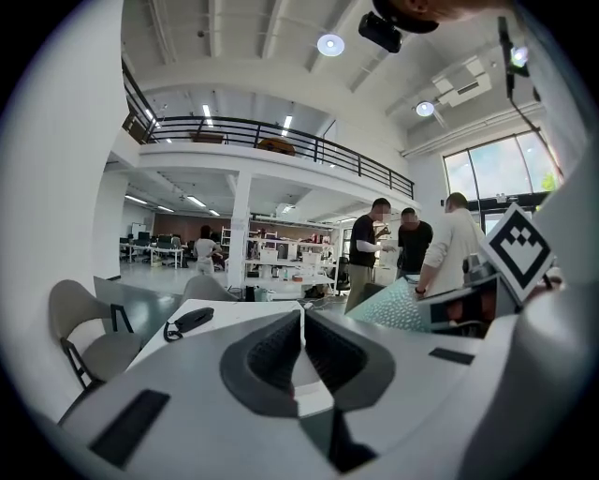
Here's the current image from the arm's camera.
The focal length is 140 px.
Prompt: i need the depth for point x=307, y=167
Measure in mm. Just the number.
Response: 2620

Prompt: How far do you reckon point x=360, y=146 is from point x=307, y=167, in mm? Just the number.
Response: 2394

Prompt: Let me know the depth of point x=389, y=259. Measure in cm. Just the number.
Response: 446.8

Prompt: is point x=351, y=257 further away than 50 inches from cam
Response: Yes

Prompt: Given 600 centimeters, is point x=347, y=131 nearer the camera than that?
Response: Yes

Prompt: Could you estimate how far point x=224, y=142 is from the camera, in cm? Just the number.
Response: 252.3

